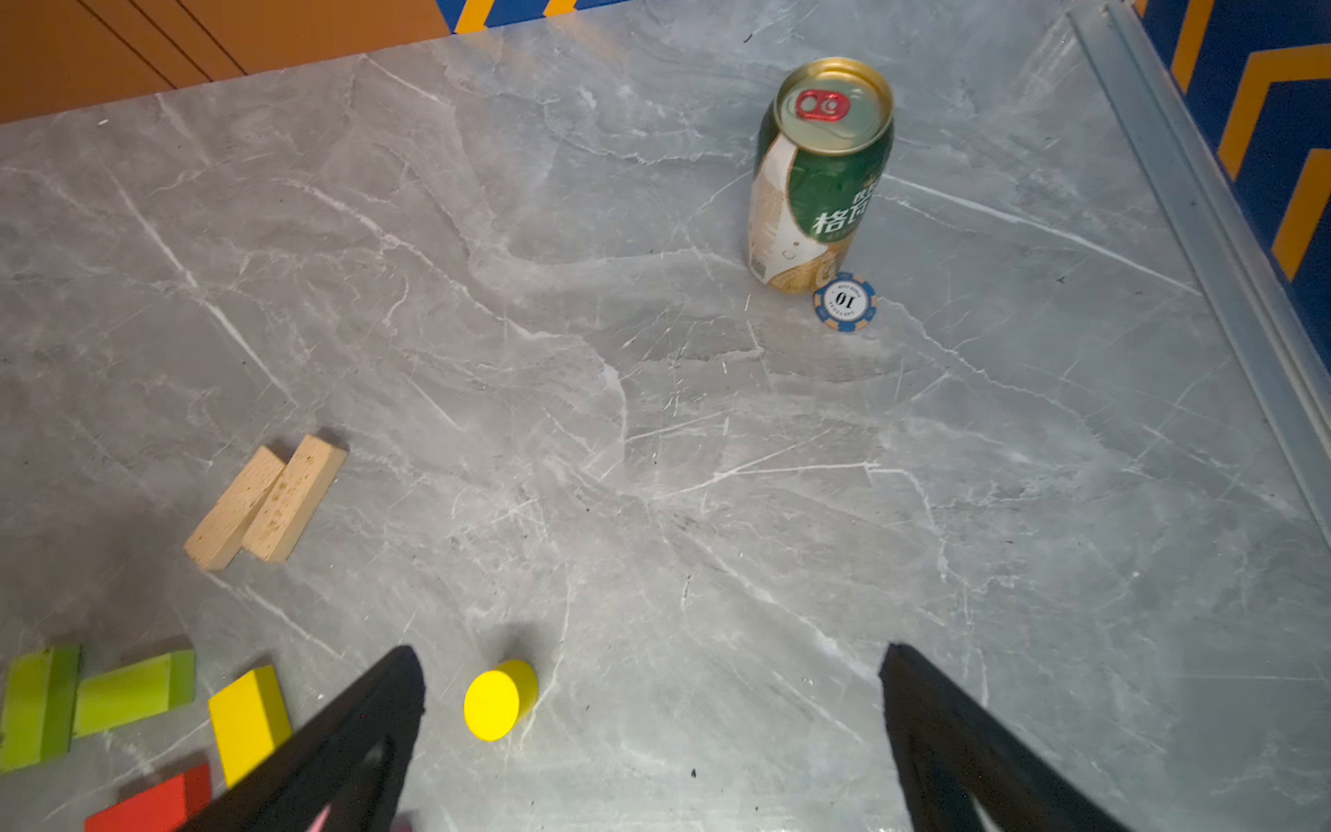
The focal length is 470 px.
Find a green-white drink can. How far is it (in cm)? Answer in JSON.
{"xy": [822, 180], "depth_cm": 22.2}
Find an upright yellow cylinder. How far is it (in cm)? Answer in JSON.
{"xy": [500, 698], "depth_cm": 24.2}
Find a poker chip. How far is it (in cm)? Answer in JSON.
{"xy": [844, 302], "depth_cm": 31.1}
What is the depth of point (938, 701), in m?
0.08
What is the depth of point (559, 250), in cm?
35.1
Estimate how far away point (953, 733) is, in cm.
7.2
